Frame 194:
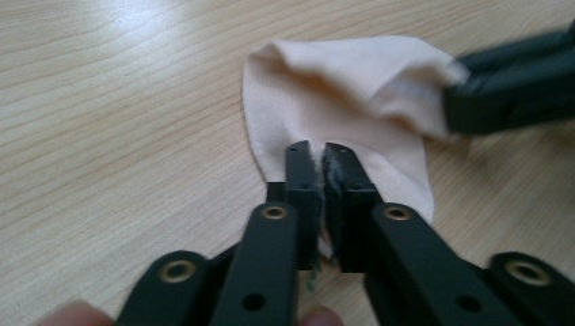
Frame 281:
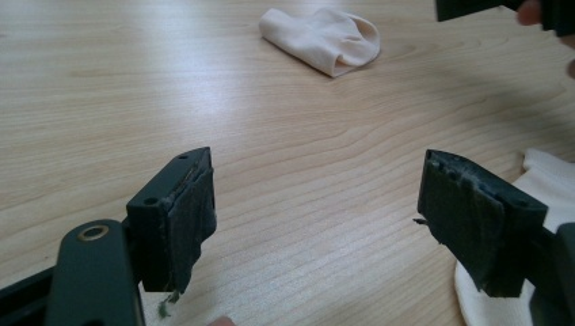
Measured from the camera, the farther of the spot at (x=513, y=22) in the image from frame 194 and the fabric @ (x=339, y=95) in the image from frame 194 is the spot at (x=513, y=22) in the image from frame 194.
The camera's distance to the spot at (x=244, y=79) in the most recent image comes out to 21 centimeters.
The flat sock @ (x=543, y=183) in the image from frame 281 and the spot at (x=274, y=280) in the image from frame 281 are 18 centimeters apart.
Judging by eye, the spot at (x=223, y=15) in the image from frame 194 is 15 centimeters from the camera.
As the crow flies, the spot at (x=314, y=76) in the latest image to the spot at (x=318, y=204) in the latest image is 12 centimeters.
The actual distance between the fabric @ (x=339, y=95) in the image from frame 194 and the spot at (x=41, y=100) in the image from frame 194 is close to 12 centimeters.
